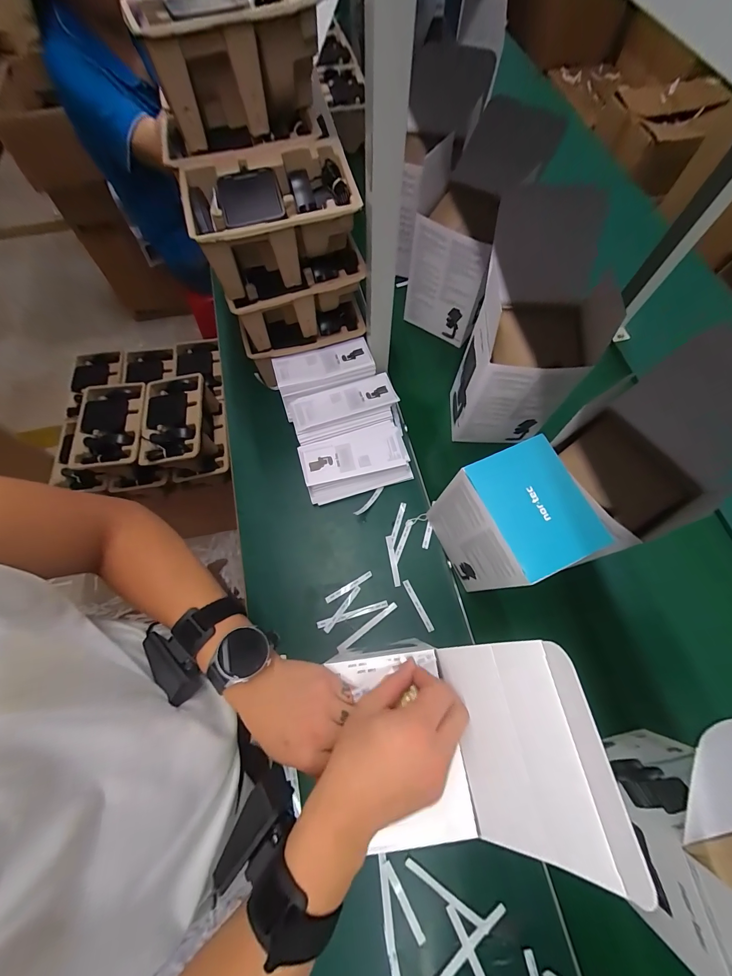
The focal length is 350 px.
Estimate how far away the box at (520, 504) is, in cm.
50.9
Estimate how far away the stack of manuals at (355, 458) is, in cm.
65.1
